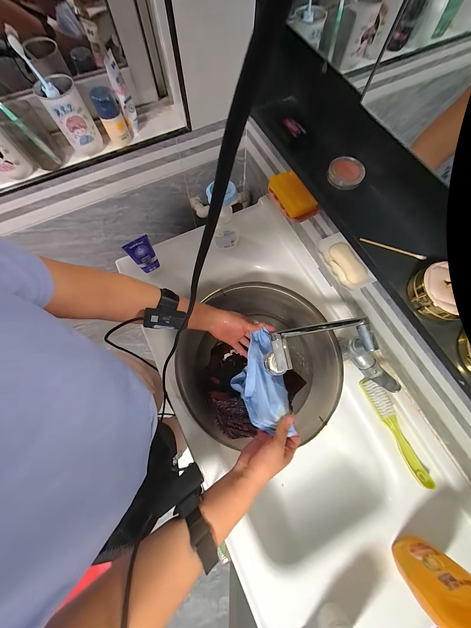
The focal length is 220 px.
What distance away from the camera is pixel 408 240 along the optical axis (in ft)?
1.155

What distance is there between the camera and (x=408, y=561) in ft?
1.324

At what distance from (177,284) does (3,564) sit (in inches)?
22.30

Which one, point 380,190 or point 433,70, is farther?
point 433,70

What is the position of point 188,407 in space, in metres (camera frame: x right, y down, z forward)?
(-0.110, 0.218, 0.507)

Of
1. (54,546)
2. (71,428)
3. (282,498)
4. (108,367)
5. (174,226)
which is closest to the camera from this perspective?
(54,546)

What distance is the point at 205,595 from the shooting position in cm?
104.2

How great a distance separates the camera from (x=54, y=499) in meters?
0.190

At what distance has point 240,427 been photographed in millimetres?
493

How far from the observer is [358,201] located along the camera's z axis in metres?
0.355

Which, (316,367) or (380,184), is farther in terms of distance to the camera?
(316,367)

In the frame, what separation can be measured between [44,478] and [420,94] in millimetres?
1594

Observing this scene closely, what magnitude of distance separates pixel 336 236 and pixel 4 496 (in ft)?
1.901

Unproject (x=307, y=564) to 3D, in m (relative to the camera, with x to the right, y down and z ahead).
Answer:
(0.148, 0.514, 0.449)

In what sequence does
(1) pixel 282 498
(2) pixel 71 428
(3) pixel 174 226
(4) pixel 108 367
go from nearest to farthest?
(2) pixel 71 428 < (4) pixel 108 367 < (1) pixel 282 498 < (3) pixel 174 226

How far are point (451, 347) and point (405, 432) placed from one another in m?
0.354

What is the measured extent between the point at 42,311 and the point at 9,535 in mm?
192

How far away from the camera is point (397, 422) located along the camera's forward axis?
1.720ft

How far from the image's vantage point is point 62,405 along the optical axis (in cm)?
23.1

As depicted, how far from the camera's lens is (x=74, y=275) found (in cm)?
30.1

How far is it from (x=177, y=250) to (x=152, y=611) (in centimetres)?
64.6

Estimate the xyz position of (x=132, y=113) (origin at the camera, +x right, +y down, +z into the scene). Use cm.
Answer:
(-25.6, -50.0, 54.5)

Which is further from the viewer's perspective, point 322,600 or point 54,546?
point 322,600
